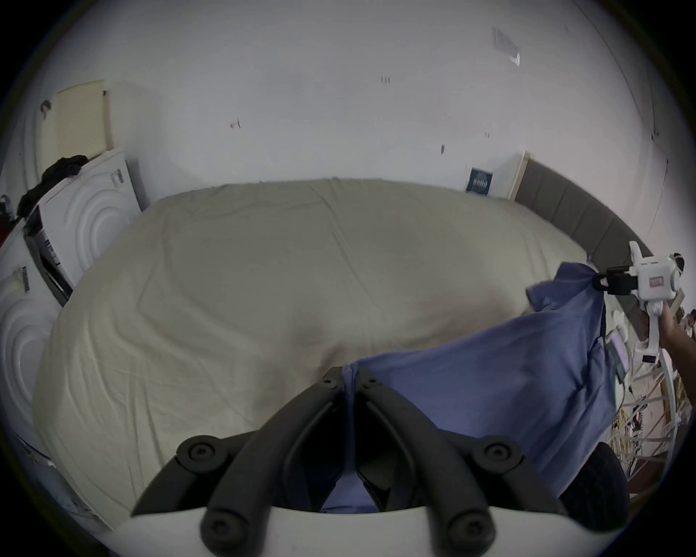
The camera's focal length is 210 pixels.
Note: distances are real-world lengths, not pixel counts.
[request] How far is the point at (x=456, y=122) to the point at (x=172, y=315)? Answer in a sentence.
[reply] The point at (x=172, y=315) lies at a distance from the point at (x=456, y=122) of about 1.286 meters.
[request] Give me the depth of the point at (x=198, y=388). Answer in a sentence.
[reply] The camera is separated from the point at (x=198, y=388) by 0.189 meters.
[request] Range to the point at (x=247, y=157)? Answer in a sentence.
[reply] Seen from the camera, the point at (x=247, y=157) lies at a depth of 0.756 meters.
[request] What's the z-distance of the point at (x=456, y=122) from the camera? Answer in a sentence.
[reply] The camera is separated from the point at (x=456, y=122) by 0.739 meters.
[request] How far is the point at (x=420, y=269) to the point at (x=198, y=388)? Answer in a sentence.
[reply] distance from the point at (x=420, y=269) to the point at (x=198, y=388) is roughly 0.412 meters
[request] How far off is the point at (x=515, y=172) from whoever took this picture? Answer in a sentence.
[reply] From the viewpoint of this photo, the point at (x=515, y=172) is 0.920 meters away.
[request] Is the point at (x=172, y=315) or the point at (x=420, y=269) the nearer one? Answer in a sentence.
[reply] Between the point at (x=172, y=315) and the point at (x=420, y=269), the one more in the foreground is the point at (x=172, y=315).
[request] Find the distance between the point at (x=311, y=384) and the camera. Answer in a sentence.
[reply] The distance from the camera to the point at (x=311, y=384) comes out to 0.218 meters.
